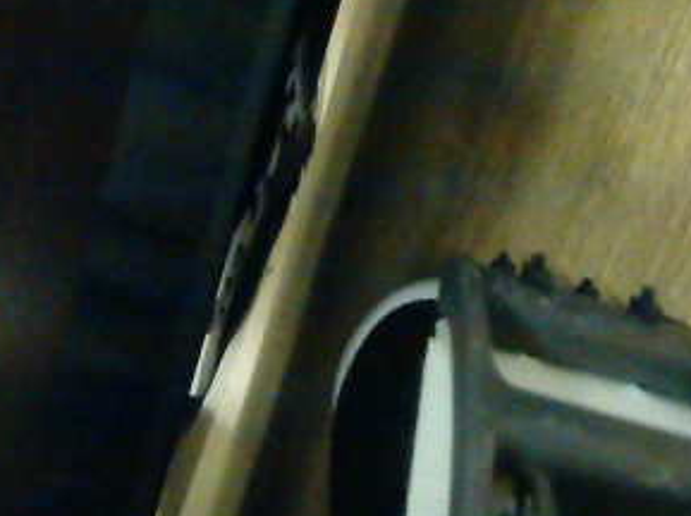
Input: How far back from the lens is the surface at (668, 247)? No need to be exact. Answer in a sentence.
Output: I'd estimate 9 cm.
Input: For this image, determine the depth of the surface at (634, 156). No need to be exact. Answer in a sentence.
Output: It's about 10 cm away.
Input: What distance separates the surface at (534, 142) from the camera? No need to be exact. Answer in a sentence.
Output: That's 13 cm.
